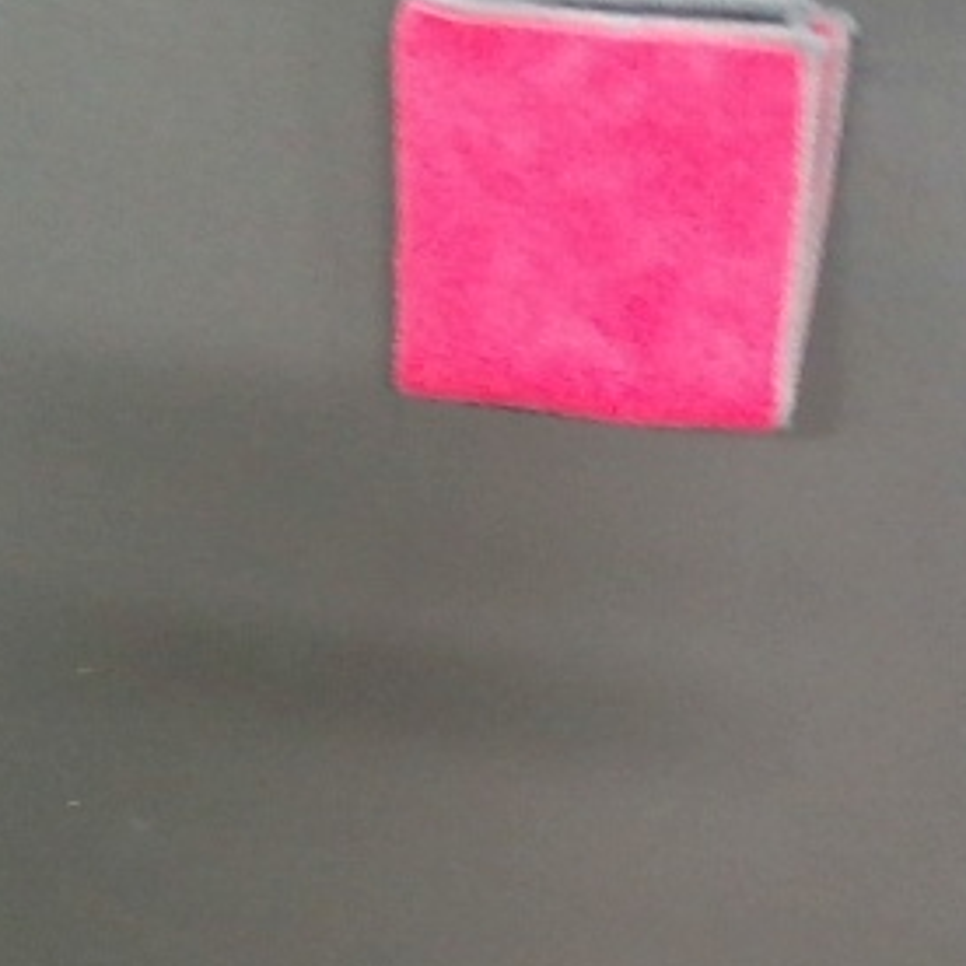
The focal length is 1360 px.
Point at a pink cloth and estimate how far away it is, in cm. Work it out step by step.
Location: (614, 201)
Edges: (394, 173), (826, 220)
Apparent size = sqrt((826 - 394)**2 + (220 - 173)**2) = 435 px
Actual size ~ 12.5 cm
Depth = focal length * actual size / apparent size = 1360 * 12.5 / 435 = 39.1 cm
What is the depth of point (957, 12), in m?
0.378
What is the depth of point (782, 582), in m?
0.439
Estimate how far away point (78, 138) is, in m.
0.403
